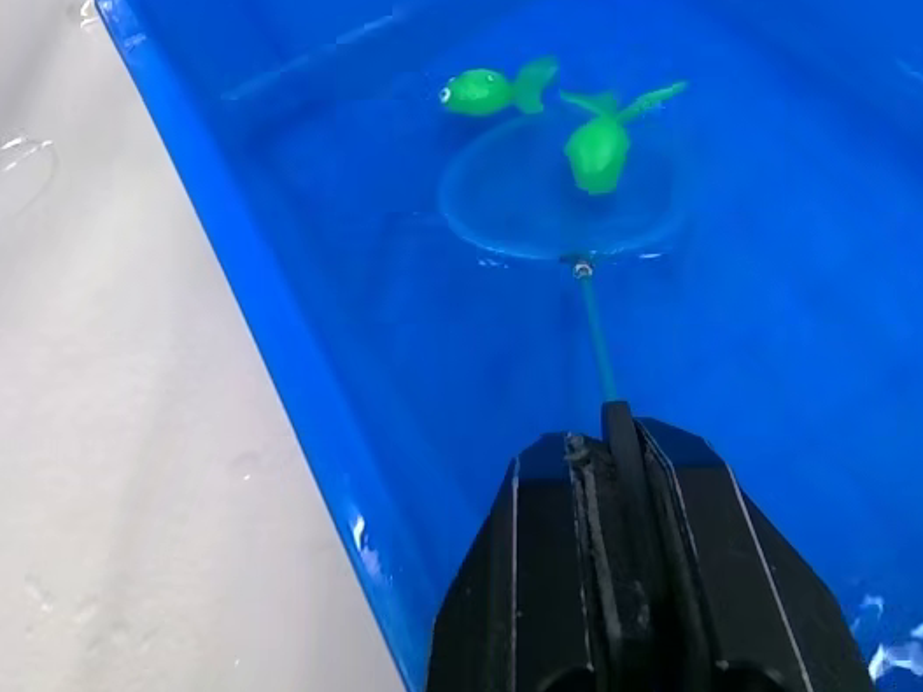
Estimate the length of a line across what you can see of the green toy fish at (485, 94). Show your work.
Real size ~ 3.4 cm
Edge pixels: (442, 102), (549, 83)
Size in pixels = sqrt((549 - 442)**2 + (102 - 83)**2) = 109 px
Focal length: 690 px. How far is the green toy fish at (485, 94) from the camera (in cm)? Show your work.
Distance = focal length * real size / size in pixels = 690 * 3.4 / 109 = 21.5 cm
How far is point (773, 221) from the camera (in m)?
0.181
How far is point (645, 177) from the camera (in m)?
0.190
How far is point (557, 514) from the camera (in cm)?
6.9
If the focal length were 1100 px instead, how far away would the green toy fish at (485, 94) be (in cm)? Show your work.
Distance = focal length * real size / size in pixels = 1100 * 3.4 / 109 = 34.3 cm
